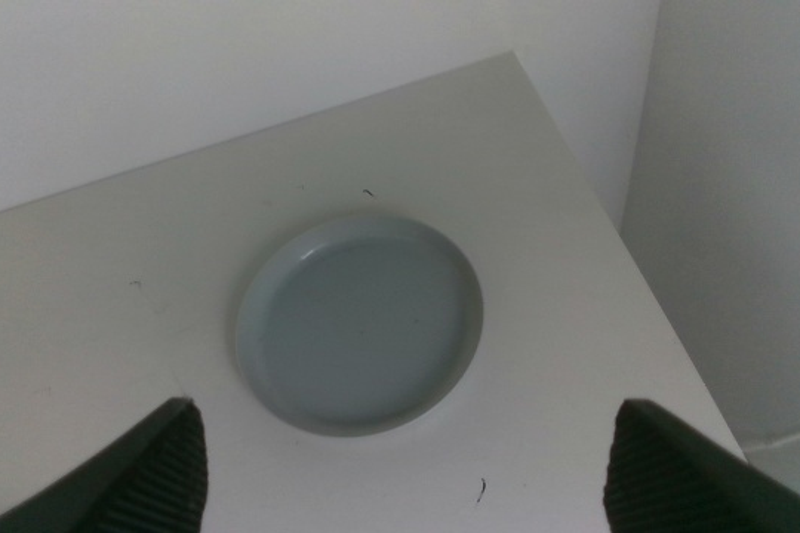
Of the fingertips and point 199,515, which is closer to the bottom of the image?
Point 199,515
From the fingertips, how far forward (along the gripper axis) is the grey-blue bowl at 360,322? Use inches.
14.0 in
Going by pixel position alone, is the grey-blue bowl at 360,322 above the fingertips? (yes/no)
Yes
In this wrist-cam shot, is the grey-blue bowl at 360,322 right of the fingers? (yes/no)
No
